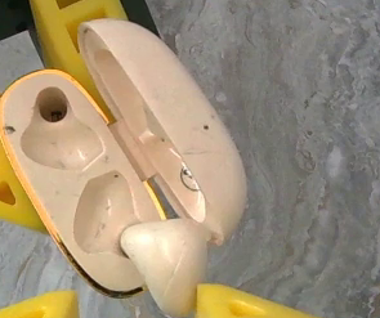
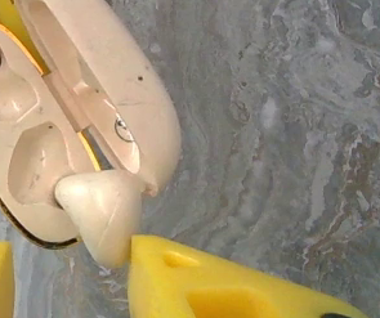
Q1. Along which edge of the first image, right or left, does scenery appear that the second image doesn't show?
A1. Left.

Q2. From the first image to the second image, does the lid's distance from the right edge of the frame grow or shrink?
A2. Grow.

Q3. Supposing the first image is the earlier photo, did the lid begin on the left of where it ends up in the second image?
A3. No.

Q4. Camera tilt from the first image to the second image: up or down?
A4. Down.

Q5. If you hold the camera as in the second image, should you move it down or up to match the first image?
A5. Up.

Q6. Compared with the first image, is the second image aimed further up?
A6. No.

